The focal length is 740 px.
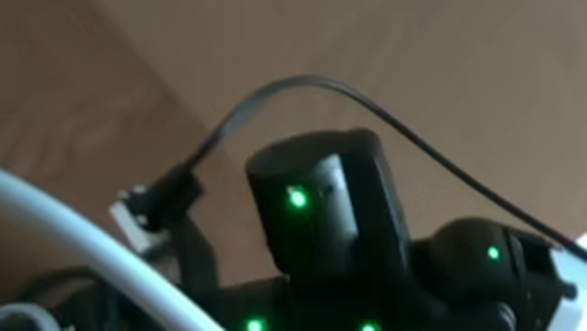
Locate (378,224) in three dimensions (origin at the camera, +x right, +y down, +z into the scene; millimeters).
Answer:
(43, 30, 371)

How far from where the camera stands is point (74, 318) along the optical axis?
38.1 cm

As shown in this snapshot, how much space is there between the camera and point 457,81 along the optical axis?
898 millimetres

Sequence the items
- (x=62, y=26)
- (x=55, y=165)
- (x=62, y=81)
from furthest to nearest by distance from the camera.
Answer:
(x=62, y=26), (x=62, y=81), (x=55, y=165)

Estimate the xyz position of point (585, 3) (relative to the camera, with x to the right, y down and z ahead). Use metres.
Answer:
(0.335, -0.187, 0.813)

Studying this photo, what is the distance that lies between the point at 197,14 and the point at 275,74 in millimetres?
119

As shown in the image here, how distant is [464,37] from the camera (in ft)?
2.867

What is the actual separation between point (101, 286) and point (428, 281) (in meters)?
0.160

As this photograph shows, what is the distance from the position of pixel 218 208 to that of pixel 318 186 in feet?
1.794

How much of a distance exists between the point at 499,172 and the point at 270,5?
353 millimetres

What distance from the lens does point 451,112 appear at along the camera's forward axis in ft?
3.003

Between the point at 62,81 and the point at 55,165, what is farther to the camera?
the point at 62,81

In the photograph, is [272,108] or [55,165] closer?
[55,165]

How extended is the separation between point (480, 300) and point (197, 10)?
689 mm

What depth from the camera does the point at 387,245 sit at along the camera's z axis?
0.373 metres

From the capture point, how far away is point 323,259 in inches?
14.76

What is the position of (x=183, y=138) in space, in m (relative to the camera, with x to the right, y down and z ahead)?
(-0.128, -0.033, 0.948)

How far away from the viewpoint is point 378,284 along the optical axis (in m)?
0.381

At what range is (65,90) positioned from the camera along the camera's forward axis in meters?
0.821

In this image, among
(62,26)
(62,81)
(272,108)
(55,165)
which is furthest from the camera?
(272,108)

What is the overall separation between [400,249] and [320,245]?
0.040 m

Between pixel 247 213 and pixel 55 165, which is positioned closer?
pixel 55 165

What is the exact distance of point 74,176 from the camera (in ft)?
2.408
